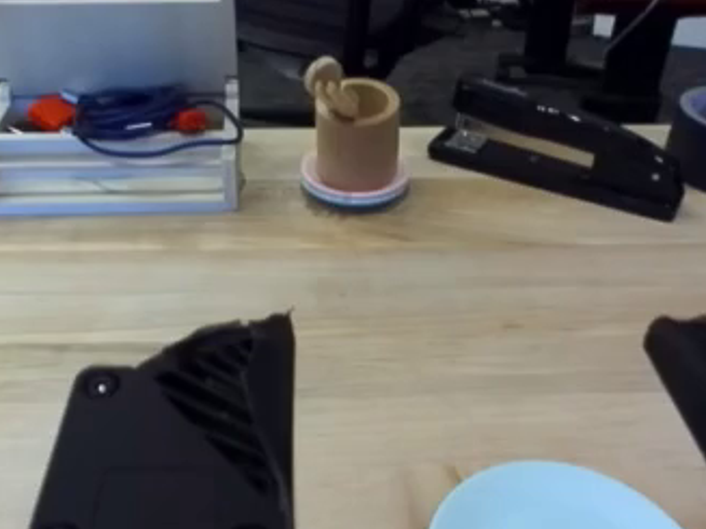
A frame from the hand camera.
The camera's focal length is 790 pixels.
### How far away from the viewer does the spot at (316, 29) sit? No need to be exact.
Roughly 184 cm

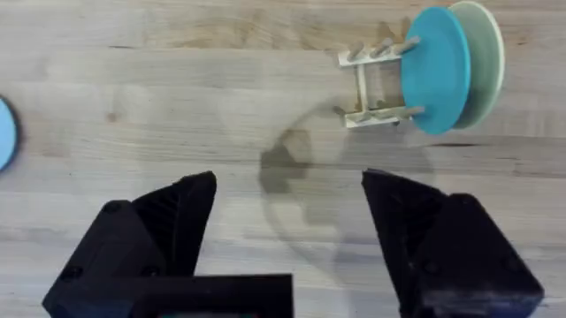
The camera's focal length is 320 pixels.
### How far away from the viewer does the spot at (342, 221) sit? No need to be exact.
Roughly 38 cm

